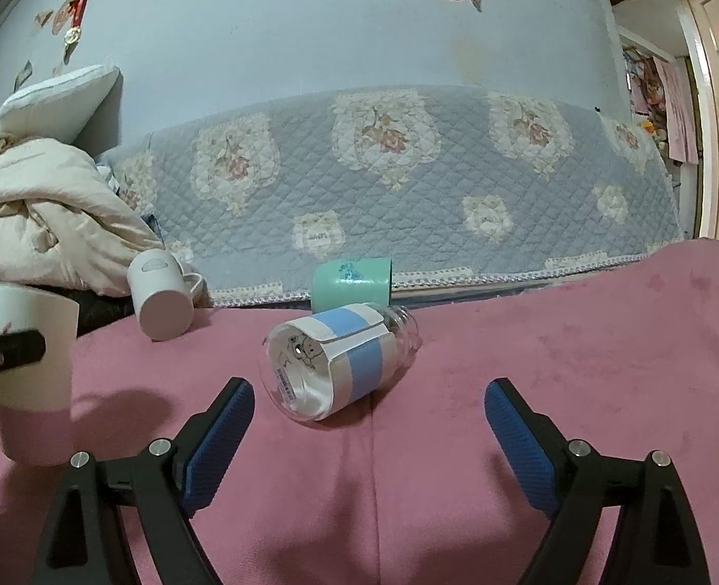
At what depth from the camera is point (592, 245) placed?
1.562ft

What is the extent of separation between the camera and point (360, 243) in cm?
51.7

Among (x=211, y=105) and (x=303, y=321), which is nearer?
(x=303, y=321)

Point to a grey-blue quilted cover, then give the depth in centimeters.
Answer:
[397, 186], 52.1 centimeters

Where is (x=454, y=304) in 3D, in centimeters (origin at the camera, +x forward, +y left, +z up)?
(42.0, -12.7, -1.7)

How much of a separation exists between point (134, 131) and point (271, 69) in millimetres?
401

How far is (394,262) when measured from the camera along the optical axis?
0.503 m

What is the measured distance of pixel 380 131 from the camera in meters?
0.514

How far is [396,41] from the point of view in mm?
528

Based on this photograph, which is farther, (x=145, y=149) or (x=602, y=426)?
(x=145, y=149)

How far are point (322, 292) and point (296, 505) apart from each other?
0.232m

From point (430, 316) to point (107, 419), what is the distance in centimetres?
37.1

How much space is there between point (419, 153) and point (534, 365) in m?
0.412

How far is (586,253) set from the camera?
476mm

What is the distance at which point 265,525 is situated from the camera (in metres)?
0.140

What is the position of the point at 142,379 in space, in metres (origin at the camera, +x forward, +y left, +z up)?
(0.252, 0.212, -0.084)

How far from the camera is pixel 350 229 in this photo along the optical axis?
1.716ft

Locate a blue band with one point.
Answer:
(367, 364)

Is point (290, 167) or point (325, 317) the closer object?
point (325, 317)
